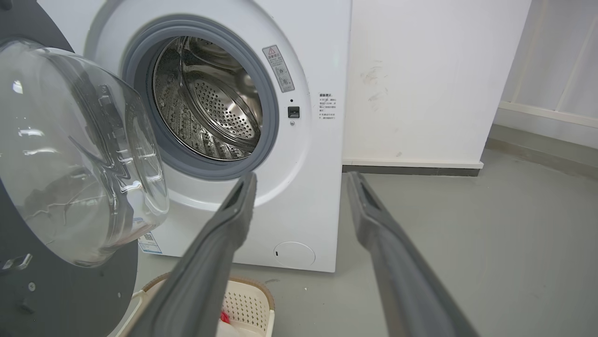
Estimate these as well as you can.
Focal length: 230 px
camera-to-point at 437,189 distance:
100 cm.
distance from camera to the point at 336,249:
60 cm.
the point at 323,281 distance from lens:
66 cm.
